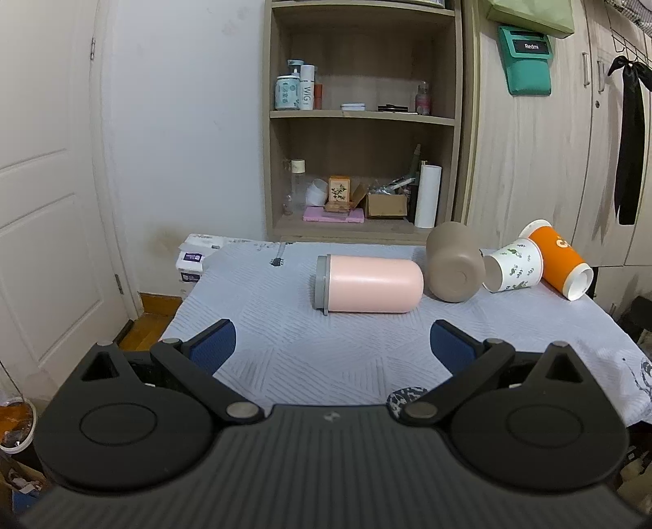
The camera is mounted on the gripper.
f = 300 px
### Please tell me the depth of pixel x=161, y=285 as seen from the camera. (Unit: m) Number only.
1.322

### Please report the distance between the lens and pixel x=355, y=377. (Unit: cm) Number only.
24.7

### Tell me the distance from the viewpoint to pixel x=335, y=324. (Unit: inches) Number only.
12.4

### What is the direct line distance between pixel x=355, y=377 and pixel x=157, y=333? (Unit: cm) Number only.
136.9

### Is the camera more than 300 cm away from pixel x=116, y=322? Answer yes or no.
no

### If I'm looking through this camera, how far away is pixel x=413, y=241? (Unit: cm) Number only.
78.3

